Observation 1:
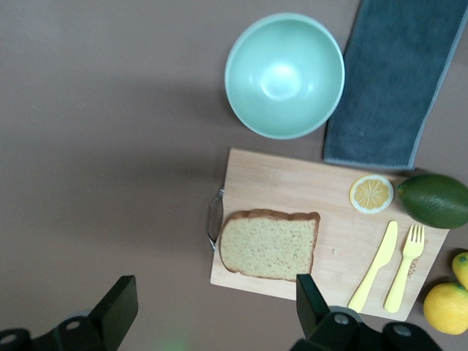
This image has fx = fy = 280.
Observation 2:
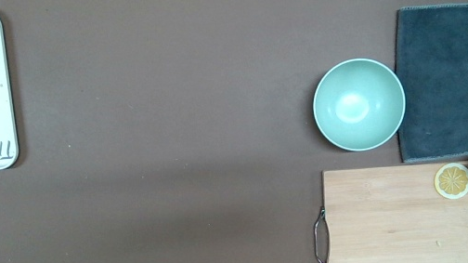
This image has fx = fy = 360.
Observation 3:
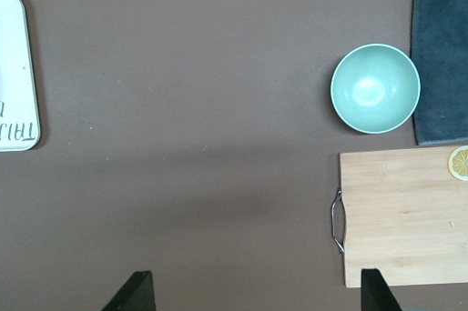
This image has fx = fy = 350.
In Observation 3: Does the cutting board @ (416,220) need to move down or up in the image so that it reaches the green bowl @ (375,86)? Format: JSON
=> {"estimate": "up"}
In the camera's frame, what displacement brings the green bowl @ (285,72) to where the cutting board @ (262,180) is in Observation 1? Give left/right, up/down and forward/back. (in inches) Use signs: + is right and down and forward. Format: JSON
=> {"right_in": -1.0, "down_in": 5.4, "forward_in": 2.0}
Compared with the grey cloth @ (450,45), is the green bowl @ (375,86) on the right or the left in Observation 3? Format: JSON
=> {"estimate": "left"}
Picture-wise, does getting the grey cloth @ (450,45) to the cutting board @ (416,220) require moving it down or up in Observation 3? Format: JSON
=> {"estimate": "down"}
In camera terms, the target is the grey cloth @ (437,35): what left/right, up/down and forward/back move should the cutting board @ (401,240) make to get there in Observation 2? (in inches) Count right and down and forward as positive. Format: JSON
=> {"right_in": 1.7, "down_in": -12.7, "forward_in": -1.3}
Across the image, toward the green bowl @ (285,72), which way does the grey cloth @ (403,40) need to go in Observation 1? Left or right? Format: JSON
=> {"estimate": "left"}
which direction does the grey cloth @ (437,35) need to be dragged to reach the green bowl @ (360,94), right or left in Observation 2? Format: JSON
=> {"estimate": "left"}
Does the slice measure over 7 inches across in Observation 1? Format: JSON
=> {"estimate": false}
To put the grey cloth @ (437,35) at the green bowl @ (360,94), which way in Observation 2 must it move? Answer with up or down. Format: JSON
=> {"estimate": "down"}
